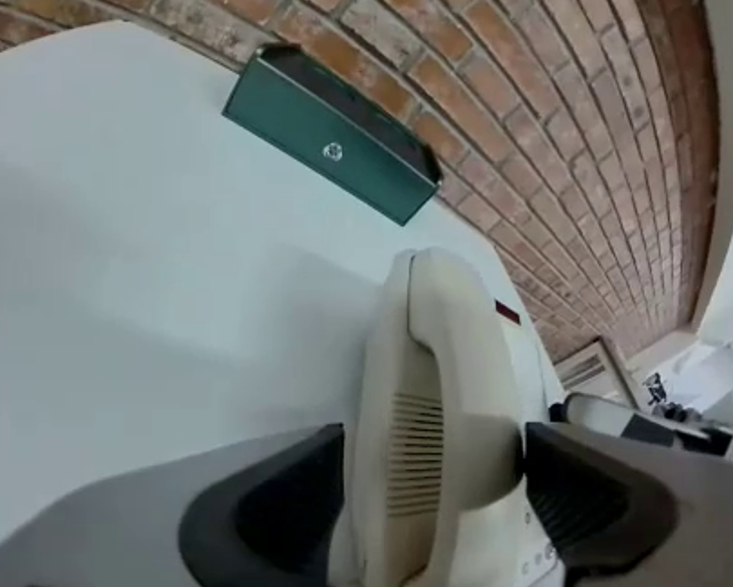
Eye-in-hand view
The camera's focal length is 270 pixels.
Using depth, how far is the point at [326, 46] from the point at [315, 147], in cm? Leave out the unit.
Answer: 19.1
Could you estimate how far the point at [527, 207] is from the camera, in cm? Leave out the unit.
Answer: 52.8
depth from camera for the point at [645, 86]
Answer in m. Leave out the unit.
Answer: 0.278
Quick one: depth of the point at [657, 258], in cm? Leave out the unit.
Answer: 68.5
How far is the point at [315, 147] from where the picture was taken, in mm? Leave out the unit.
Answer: 278
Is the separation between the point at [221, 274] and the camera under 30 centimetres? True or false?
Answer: True.
